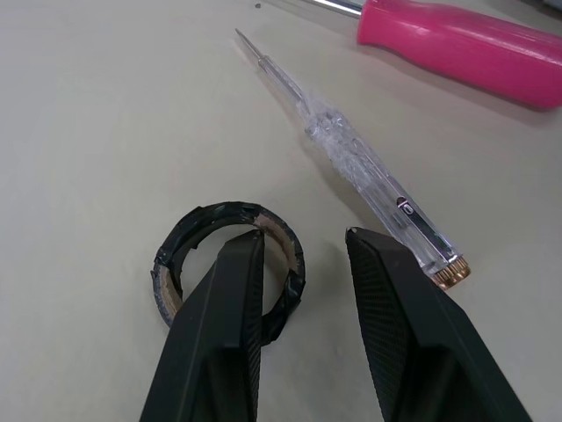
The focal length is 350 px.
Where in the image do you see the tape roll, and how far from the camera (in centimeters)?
[212, 214], 9.7 centimeters

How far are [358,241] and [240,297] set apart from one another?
3.8cm

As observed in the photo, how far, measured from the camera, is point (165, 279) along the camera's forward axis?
0.302ft

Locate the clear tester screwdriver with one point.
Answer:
[369,171]

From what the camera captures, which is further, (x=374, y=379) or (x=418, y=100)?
(x=418, y=100)

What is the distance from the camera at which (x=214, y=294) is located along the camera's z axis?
0.215ft

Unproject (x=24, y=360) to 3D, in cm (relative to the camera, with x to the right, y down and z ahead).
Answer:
(-7.2, 4.2, 9.5)

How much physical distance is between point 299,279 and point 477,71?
109 mm

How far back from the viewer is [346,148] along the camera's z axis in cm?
11.9

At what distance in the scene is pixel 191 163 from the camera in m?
0.126

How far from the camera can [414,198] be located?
119 mm

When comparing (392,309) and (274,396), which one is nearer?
(392,309)

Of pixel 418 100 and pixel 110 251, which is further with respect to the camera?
pixel 418 100

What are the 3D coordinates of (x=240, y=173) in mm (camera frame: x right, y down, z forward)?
(-14, -14, 124)

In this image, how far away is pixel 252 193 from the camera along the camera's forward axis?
119 millimetres

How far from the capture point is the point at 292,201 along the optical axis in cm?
11.8

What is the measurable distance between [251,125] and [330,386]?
0.094m

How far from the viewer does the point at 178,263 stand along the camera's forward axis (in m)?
0.096

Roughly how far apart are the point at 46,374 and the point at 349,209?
0.333 feet
